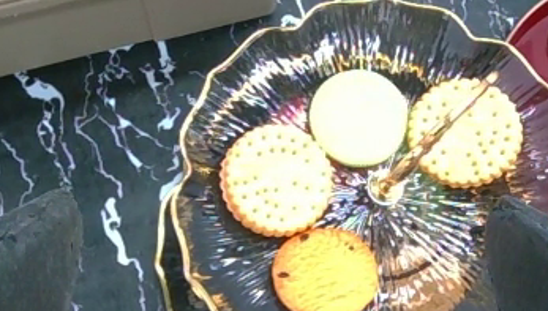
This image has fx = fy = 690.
### Guess how far the three-tier stand at column 424, row 303 is from the lens.
0.282 meters

### How far back from the lens is point column 313, row 37?
0.308 meters

### Distance from camera to point column 84, row 122 minus distance to point column 217, row 283: what is it?
0.269 meters

